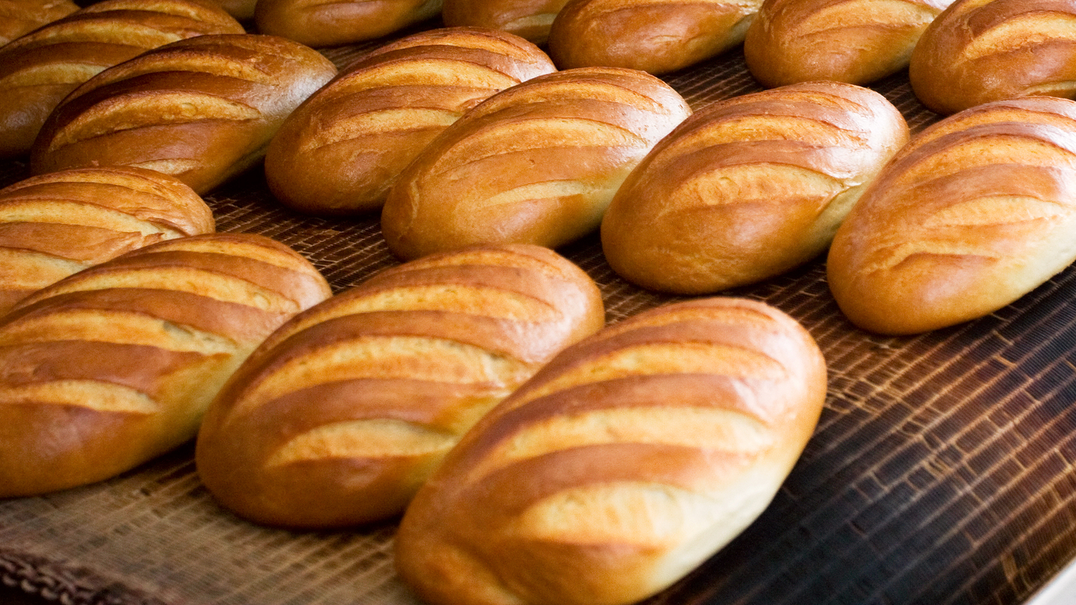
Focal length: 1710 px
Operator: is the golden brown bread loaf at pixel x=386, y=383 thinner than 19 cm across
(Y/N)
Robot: Y
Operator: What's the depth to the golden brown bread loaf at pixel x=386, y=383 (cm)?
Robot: 86.5 cm
